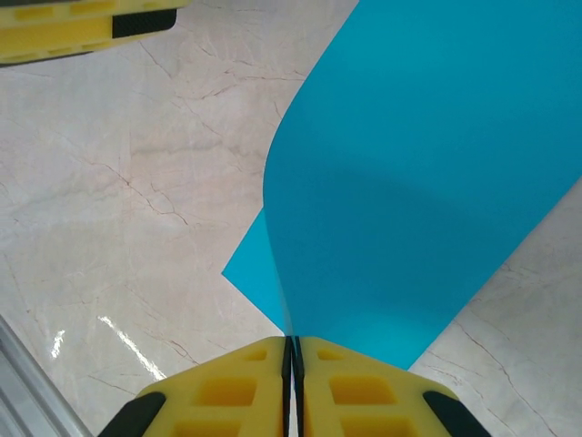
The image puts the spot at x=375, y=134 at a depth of 14.8cm.
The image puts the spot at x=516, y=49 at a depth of 12.9cm.
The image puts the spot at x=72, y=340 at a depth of 23.5cm.
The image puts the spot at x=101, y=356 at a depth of 22.2cm.
